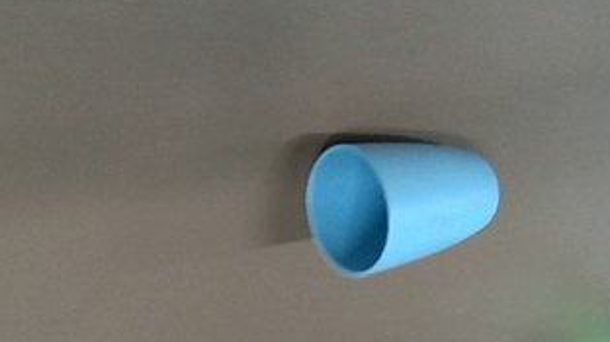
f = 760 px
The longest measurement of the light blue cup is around 12.4 centimeters.
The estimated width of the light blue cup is 7.1 centimeters.
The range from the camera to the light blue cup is 44.9 centimeters.
